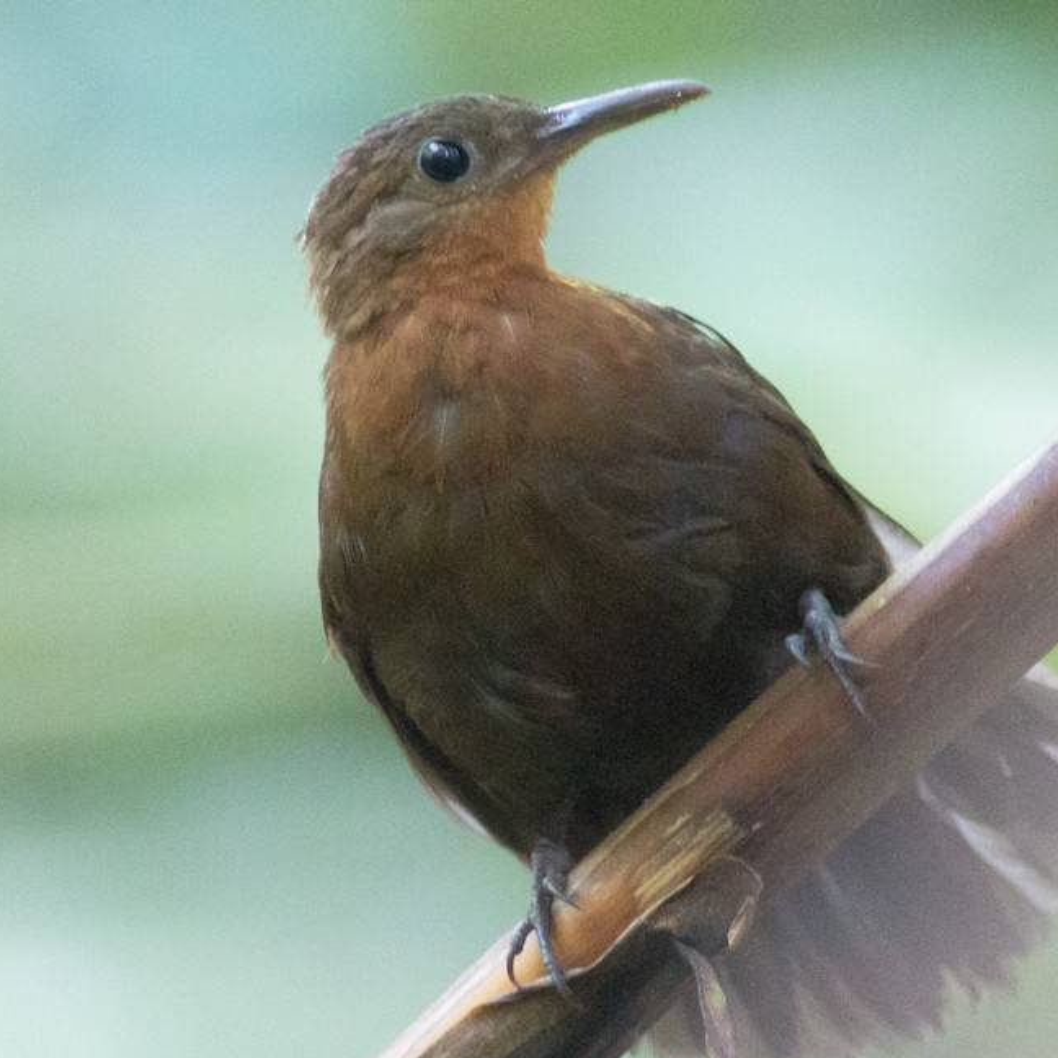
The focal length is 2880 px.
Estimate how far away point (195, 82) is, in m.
0.554
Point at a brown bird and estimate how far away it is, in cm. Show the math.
Location: (631, 577)
Opposite edges: (333, 177), (944, 1000)
Size in the image = sqrt((944 - 333)^2 + (1000 - 177)^2) = 1025 px
True size ≈ 14.5 cm
Depth = focal length * true size / size in the image = 2880 * 14.5 / 1025 = 40.7 cm
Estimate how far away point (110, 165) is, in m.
0.553
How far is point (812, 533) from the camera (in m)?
0.406
